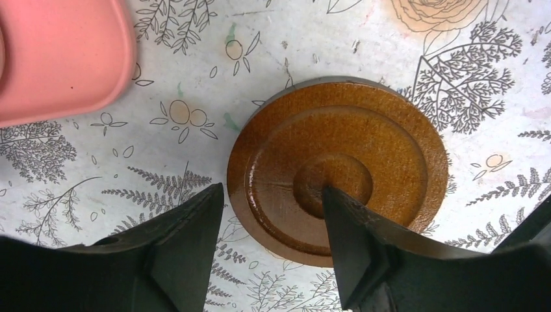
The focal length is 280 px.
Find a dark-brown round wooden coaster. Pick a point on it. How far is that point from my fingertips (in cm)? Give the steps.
Where the fingertips would meet: pixel (272, 194), depth ≈ 14.9 cm
Dark-brown round wooden coaster: pixel (337, 133), depth ≈ 13.1 cm
Forward = object depth - fingertip depth = 13.1 - 14.9 = -1.8 cm
Right of the fingertips ≈ 3.1 cm
Down from the fingertips ≈ -3.1 cm
Distance = √(forward² + right² + down²) = √((-1.8)² + 3.1² + (-3.1)²) = 4.7 cm
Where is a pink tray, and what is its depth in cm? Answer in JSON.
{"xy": [69, 42], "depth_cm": 13.0}
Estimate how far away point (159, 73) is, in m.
0.136
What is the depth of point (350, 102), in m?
0.121
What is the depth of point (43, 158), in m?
0.164
